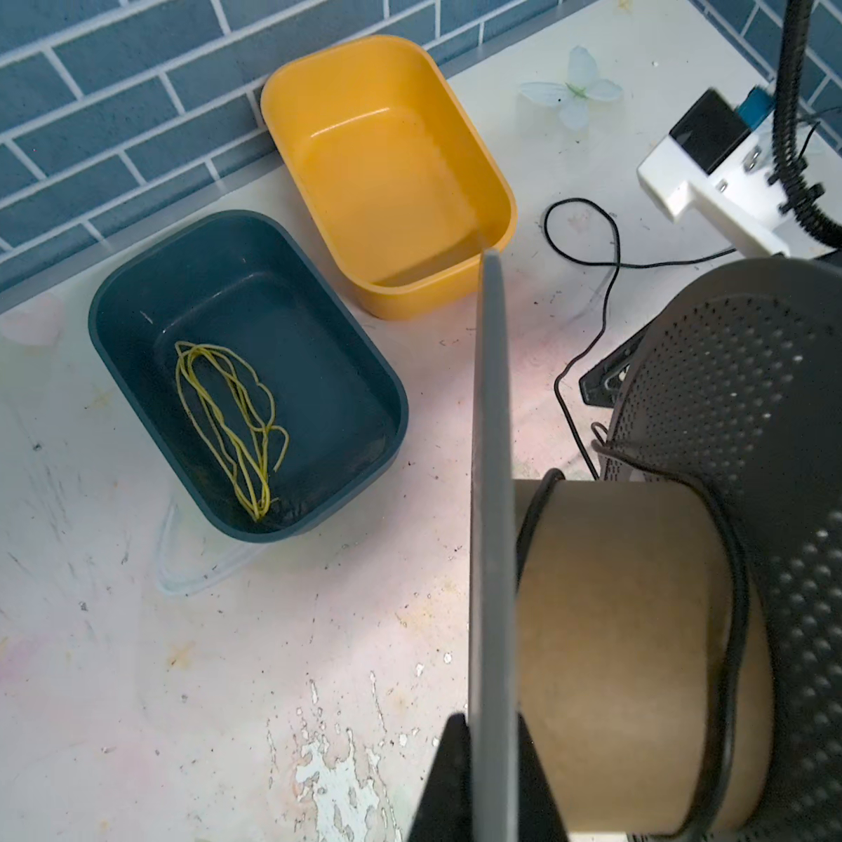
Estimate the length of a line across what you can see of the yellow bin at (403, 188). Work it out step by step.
Actual span ≈ 17.4 cm
Edges: (310, 215), (473, 127)
Span in the image = √((473 − 310)² + (215 − 127)²) = 185 px
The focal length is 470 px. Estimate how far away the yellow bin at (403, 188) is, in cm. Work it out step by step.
Depth = focal length × actual span ÷ span in the image = 470 × 17.4 ÷ 185 = 44.2 cm
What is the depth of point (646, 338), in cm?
16.8
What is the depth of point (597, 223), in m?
0.493
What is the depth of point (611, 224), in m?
0.495
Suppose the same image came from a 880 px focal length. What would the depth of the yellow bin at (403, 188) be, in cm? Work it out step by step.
Depth = focal length × actual span ÷ span in the image = 880 × 17.4 ÷ 185 = 82.8 cm
